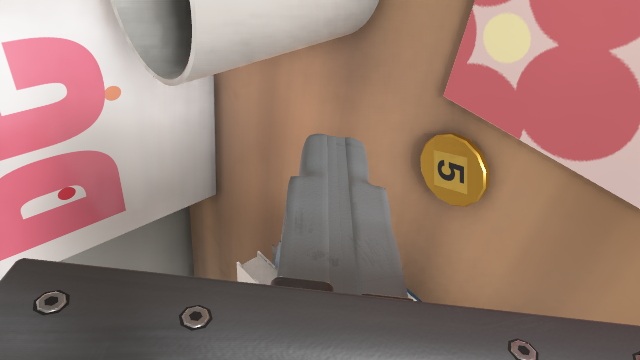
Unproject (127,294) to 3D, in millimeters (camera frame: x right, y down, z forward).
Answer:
(-29, 17, 72)

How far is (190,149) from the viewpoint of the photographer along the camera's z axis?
0.991 ft

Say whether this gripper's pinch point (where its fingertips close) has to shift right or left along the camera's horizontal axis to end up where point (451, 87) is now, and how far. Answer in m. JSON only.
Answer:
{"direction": "right", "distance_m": 0.040}

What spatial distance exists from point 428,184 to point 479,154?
27 millimetres

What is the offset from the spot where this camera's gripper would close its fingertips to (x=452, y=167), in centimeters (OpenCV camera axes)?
(4.3, 0.2, 0.5)

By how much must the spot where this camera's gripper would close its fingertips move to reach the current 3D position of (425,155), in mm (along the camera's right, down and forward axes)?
(35, -3, 12)

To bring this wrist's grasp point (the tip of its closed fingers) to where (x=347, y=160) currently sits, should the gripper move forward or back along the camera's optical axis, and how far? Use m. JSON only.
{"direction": "back", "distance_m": 0.020}

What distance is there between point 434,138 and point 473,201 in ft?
0.086

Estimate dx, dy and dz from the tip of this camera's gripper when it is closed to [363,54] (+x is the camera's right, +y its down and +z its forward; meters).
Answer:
(0.013, -0.043, 0.022)

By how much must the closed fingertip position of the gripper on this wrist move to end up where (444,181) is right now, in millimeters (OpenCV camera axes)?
(42, 7, 10)

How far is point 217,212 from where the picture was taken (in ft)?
1.166

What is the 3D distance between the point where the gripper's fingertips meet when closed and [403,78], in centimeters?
4.2

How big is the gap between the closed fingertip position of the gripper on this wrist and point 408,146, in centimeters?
3.8

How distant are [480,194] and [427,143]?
1.03 inches

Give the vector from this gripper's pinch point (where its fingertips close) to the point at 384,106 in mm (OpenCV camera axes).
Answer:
(22, -22, 23)

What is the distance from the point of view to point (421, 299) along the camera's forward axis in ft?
0.700

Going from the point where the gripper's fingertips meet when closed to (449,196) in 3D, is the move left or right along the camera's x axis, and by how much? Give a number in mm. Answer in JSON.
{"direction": "right", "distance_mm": 44}

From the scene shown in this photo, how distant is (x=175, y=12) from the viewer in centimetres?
17.3

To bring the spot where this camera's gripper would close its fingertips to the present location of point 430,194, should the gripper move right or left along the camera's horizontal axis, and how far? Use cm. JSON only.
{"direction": "right", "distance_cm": 3.9}

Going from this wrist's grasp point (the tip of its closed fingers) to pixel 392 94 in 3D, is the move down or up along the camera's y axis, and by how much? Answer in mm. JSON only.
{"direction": "up", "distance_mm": 26}
